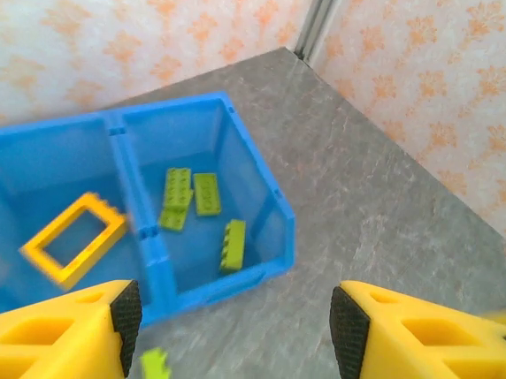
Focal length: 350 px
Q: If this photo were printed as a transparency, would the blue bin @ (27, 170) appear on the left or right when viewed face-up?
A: Left.
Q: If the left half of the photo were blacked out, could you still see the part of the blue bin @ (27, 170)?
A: No.
